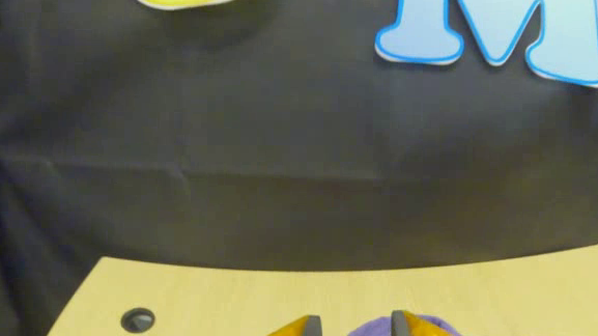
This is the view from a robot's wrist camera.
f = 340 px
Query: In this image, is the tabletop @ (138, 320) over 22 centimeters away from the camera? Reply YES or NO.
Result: YES
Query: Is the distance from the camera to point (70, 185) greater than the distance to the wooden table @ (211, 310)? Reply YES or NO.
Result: YES
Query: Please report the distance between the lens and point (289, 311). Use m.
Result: 0.489
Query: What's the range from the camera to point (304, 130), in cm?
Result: 50.0
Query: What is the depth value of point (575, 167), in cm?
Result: 46.2
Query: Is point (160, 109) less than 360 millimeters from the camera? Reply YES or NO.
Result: NO
